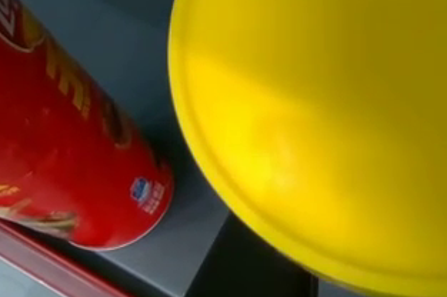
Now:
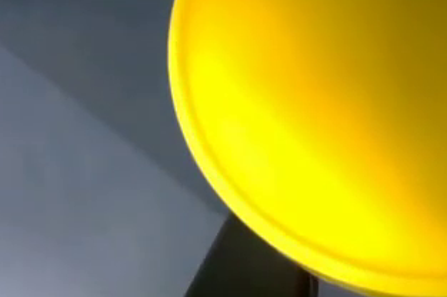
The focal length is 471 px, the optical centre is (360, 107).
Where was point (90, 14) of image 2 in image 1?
out of view
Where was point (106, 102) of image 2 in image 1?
out of view
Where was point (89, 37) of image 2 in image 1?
out of view
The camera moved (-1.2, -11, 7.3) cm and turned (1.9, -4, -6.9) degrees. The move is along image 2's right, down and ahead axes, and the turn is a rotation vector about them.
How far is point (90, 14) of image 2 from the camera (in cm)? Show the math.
In image 1: out of view, so can't triangulate
Depth by eye ~ 31.8 cm
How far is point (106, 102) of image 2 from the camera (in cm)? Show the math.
In image 1: out of view, so can't triangulate
Depth by eye ~ 28.7 cm
